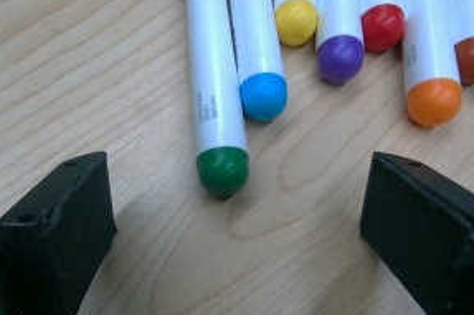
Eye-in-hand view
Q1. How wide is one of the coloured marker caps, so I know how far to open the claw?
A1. About 1.3 cm.

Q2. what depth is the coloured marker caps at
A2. About 9.6 cm.

